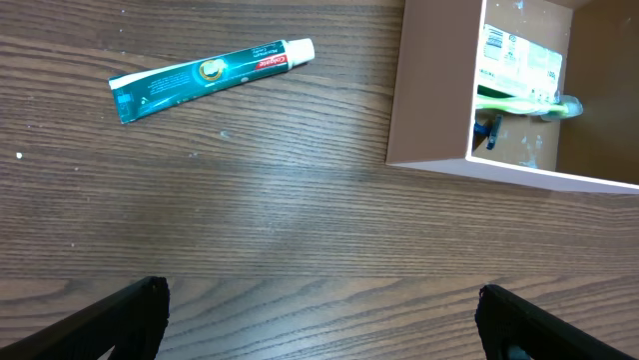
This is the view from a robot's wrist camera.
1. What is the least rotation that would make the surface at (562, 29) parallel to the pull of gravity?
89 degrees.
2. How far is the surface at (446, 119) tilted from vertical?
0 degrees.
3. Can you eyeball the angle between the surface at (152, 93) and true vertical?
81 degrees.
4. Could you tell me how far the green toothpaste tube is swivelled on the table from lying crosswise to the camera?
18 degrees.
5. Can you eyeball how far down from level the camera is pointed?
76 degrees.
